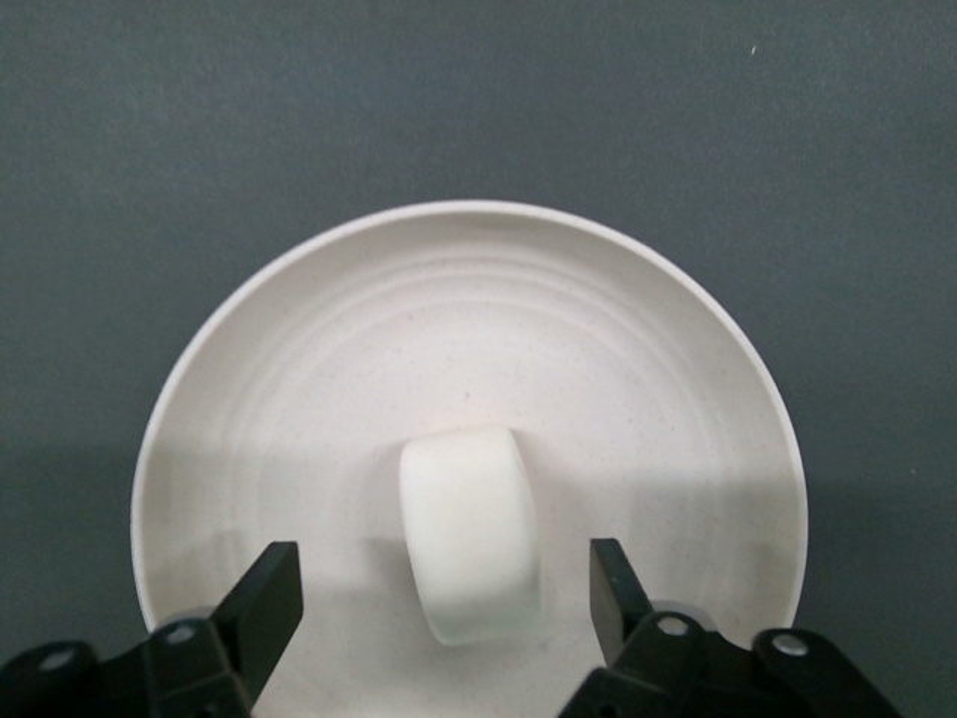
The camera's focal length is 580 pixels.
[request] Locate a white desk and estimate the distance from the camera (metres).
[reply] The camera can't see the white desk from here.
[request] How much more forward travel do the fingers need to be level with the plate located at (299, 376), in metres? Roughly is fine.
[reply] 0.02 m
